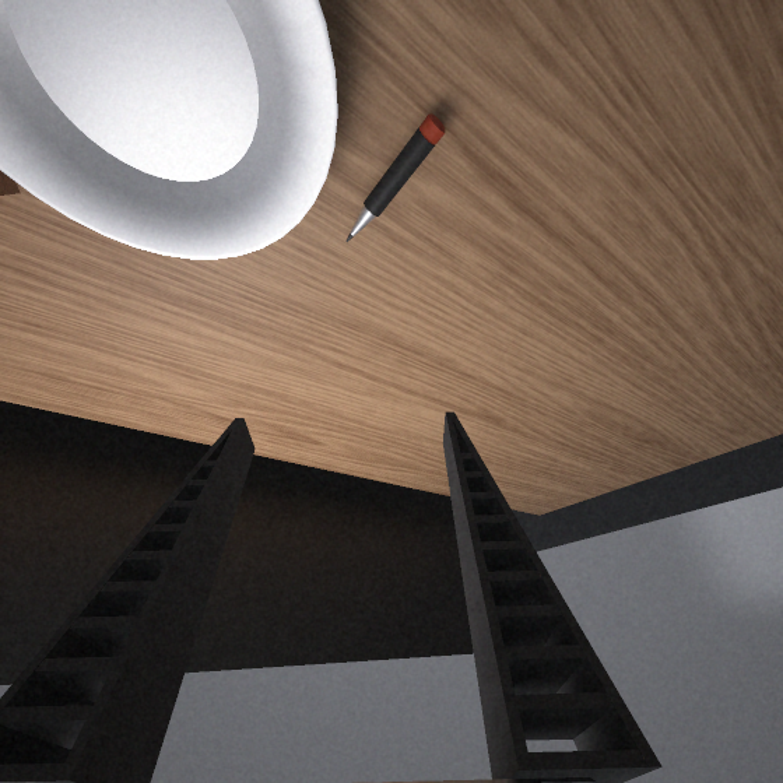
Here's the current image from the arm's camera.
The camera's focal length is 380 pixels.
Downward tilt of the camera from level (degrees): 35
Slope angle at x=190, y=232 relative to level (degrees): 30
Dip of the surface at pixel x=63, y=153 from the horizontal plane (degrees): 27
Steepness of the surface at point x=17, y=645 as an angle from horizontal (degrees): 90
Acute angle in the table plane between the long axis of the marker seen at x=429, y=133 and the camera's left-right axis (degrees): 51
